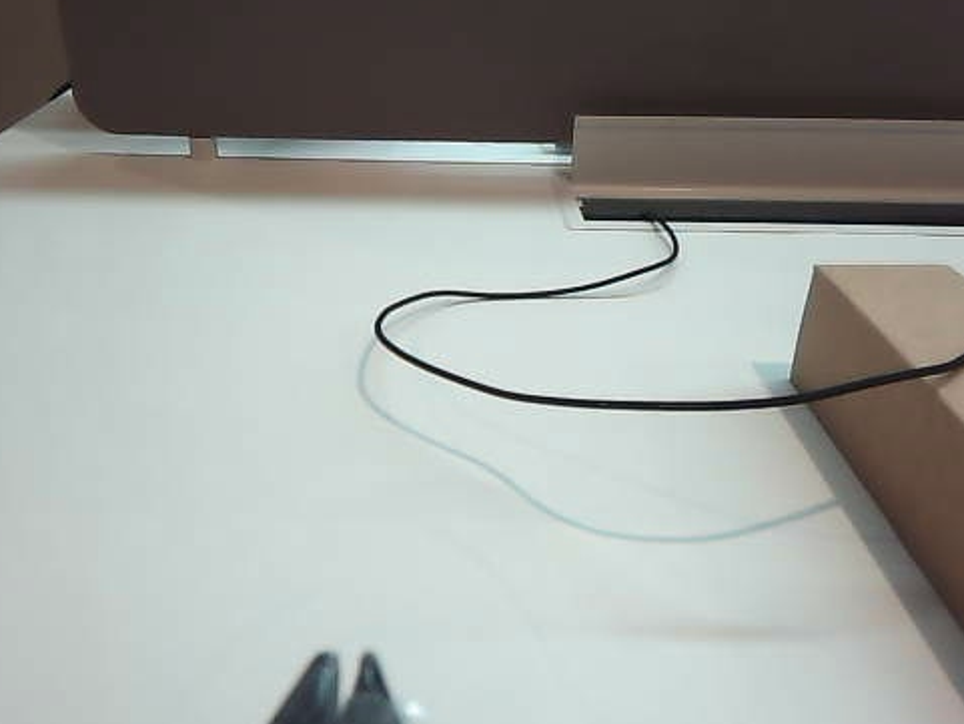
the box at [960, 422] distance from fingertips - 0.298 m
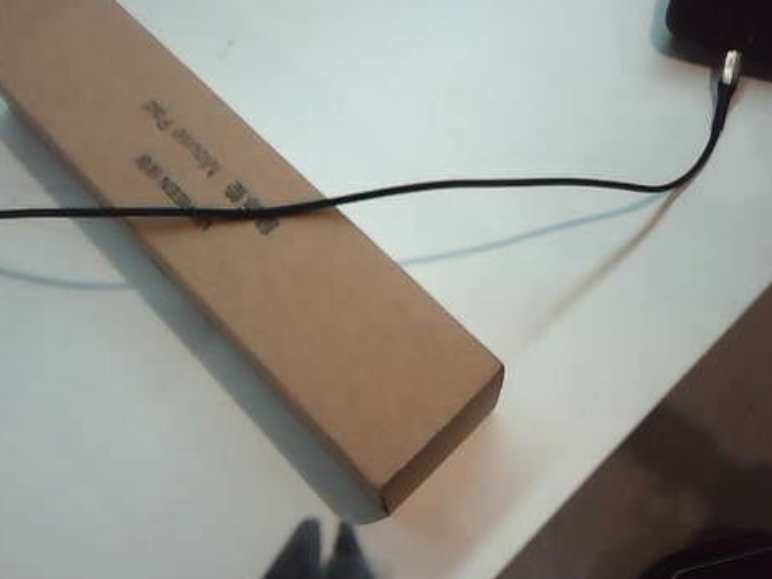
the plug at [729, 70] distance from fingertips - 0.378 m
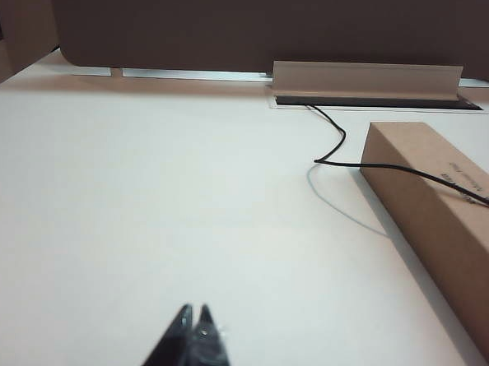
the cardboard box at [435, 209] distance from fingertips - 0.278 m
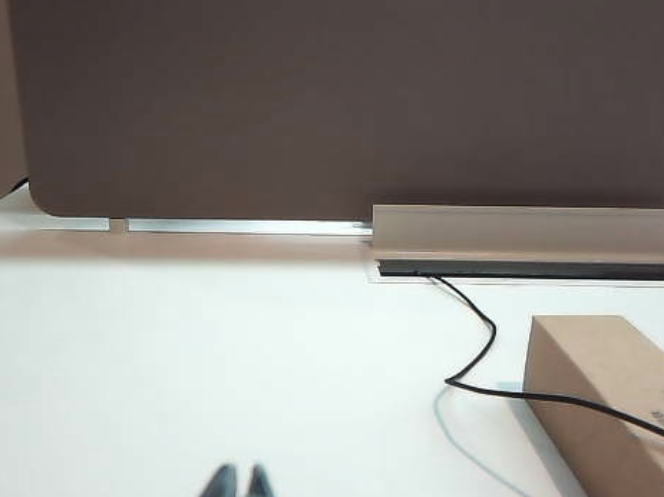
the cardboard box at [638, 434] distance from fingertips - 0.307 m
